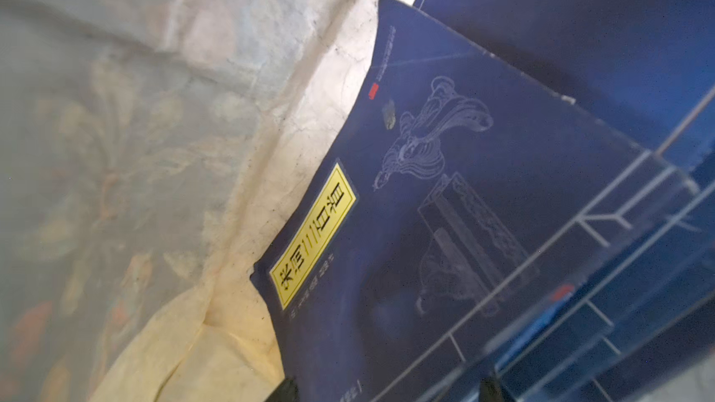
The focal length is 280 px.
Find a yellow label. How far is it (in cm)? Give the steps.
Pixel: (334, 202)
Endpoints: (278, 293), (347, 180)
Apparent size = √((347 − 278)² + (293 − 180)²) = 132 px
Actual size ≈ 7.3 cm
Depth = focal length × actual size ÷ apparent size = 280 × 7.3 ÷ 132 = 15.5 cm
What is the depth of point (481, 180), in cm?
8.8
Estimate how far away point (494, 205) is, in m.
0.083
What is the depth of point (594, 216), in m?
0.064
